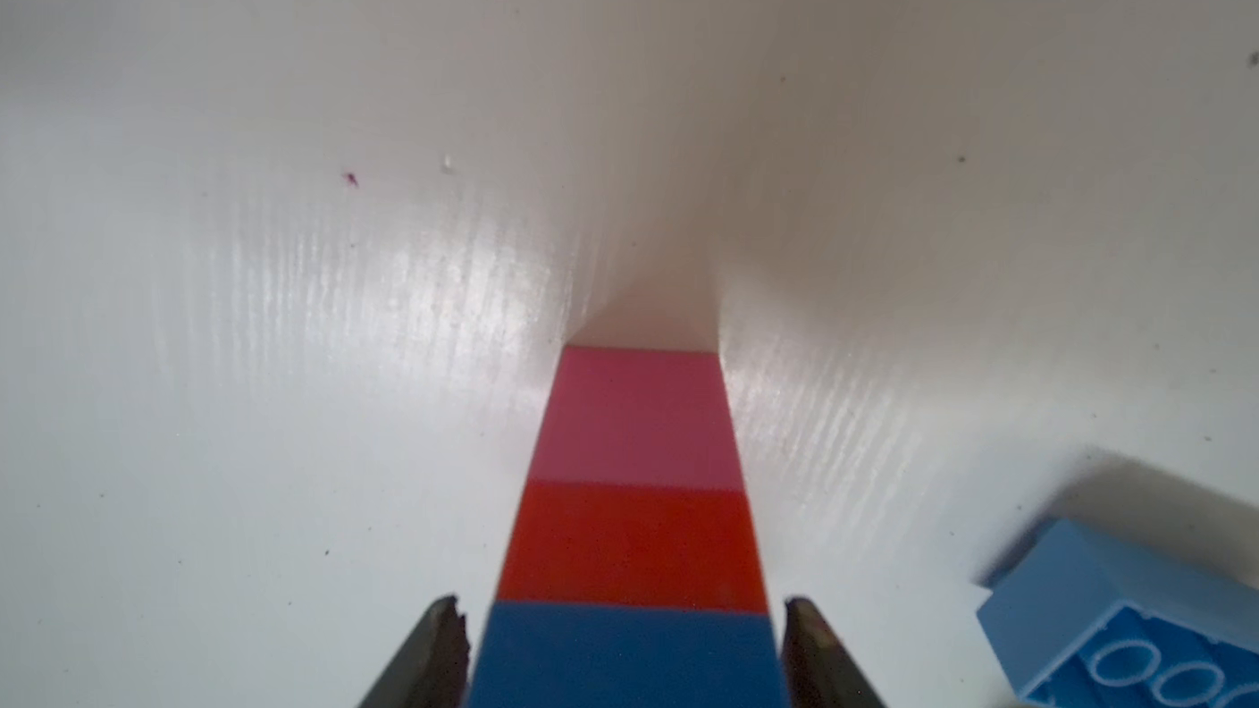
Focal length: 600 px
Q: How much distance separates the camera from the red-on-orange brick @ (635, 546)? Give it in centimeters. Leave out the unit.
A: 7.7
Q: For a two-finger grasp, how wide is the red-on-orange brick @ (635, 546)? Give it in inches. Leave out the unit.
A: 0.6
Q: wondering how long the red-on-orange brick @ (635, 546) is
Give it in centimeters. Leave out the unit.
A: 3.2
